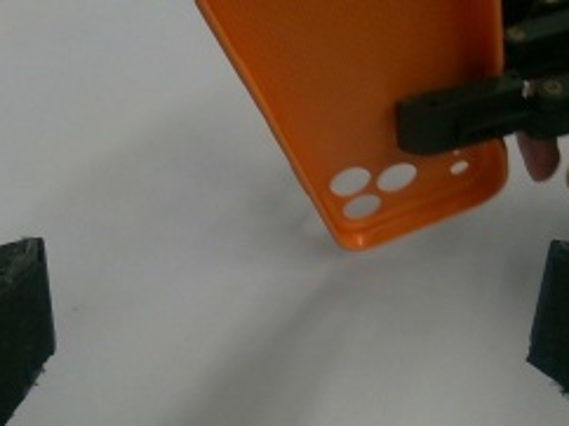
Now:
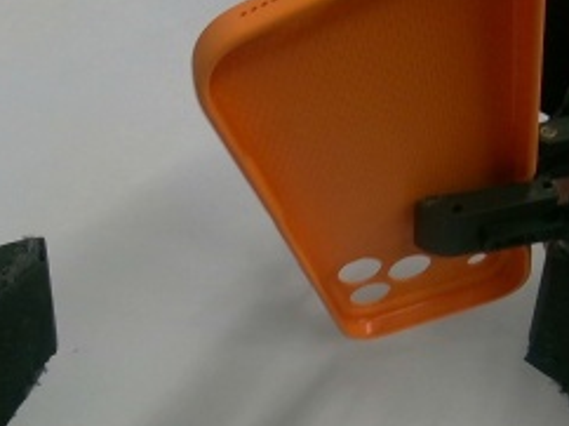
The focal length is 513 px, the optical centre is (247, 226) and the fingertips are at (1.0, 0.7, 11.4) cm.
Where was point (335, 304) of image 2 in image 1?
[330, 218]
